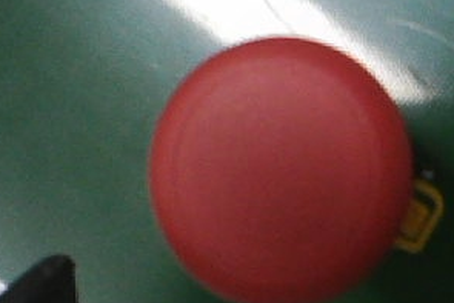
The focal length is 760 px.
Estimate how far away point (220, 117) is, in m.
0.113
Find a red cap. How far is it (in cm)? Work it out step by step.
Position in the image: (279, 169)
Endpoints: (214, 55), (348, 289)
Apparent span = √((348 - 214)² + (289 - 55)²) = 270 px
Real span ≈ 4.1 cm
Distance = focal length · real span / apparent span = 760 · 4.1 / 270 = 11.5 cm
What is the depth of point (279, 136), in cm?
11.2
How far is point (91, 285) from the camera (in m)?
0.186
